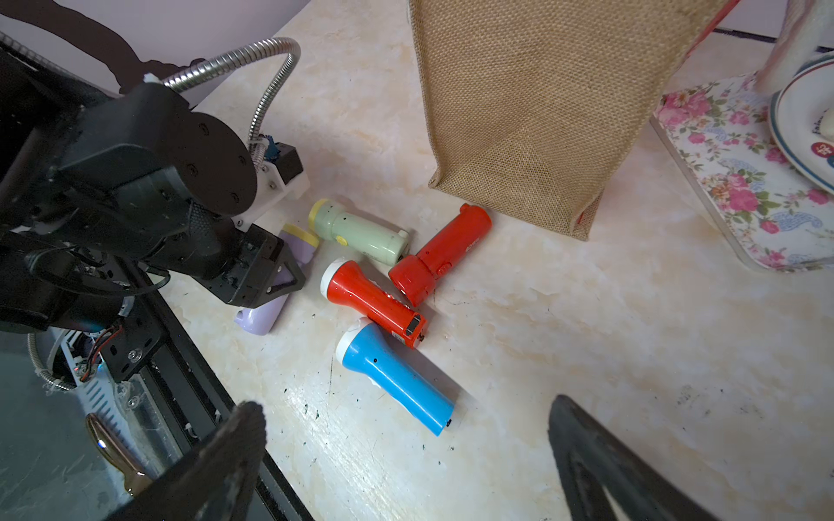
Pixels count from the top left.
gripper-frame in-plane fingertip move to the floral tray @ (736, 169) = right by 13.6 in; up by 0.9 in
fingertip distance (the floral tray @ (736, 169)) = 16.8 in
